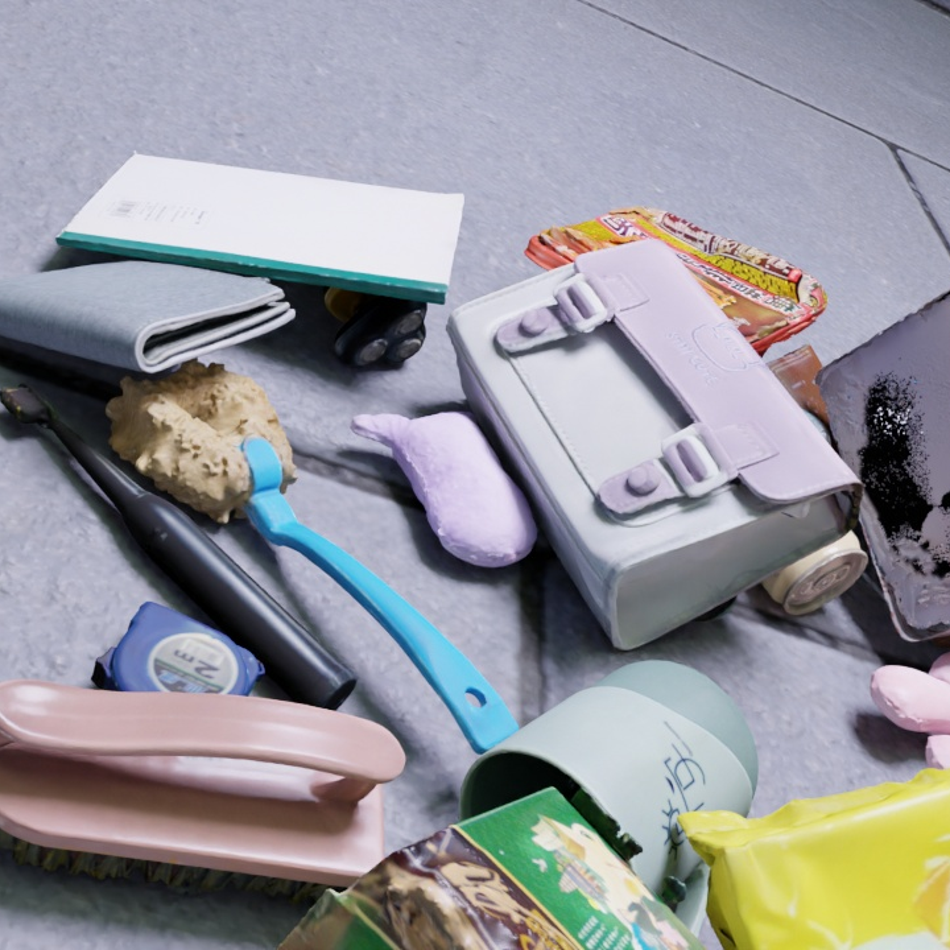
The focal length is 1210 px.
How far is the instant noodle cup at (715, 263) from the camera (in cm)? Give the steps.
Edge pixels: (554, 227), (809, 324)
True size ~ 18.4 cm
Size in the image = sqrt((809 - 554)**2 + (324 - 227)**2) = 273 px
Distance from the camera = focal length * true size / size in the image = 1210 * 18.4 / 273 = 81.6 cm
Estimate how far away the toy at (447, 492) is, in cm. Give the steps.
Edge pixels: (391, 413), (509, 565)
True size ~ 9.9 cm
Size in the image = sqrt((509 - 391)**2 + (565 - 413)**2) = 192 px
Distance from the camera = focal length * true size / size in the image = 1210 * 9.9 / 192 = 62.4 cm
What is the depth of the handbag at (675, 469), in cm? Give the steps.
Edge pixels: (559, 267), (746, 590)
True size ~ 19.8 cm
Size in the image = sqrt((746 - 559)**2 + (590 - 267)**2) = 373 px
Distance from the camera = focal length * true size / size in the image = 1210 * 19.8 / 373 = 64.2 cm
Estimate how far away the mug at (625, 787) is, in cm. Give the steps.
Edge pixels: (463, 779), (706, 900)
True size ~ 10.9 cm
Size in the image = sqrt((706 - 463)**2 + (900 - 779)**2) = 271 px
Distance from the camera = focal length * true size / size in the image = 1210 * 10.9 / 271 = 48.7 cm
